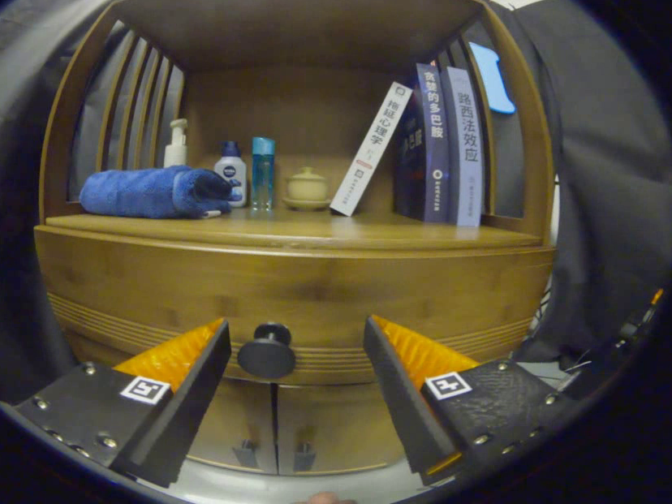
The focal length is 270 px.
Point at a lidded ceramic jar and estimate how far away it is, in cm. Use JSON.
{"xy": [307, 187], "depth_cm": 42.7}
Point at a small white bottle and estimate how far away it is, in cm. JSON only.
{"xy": [231, 170], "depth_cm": 45.9}
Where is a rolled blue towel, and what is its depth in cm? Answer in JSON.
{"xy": [151, 192], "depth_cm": 24.4}
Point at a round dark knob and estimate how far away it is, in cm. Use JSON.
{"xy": [267, 351], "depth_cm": 15.2}
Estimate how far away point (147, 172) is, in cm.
25.8
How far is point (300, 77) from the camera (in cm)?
50.0
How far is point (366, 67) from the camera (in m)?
0.480
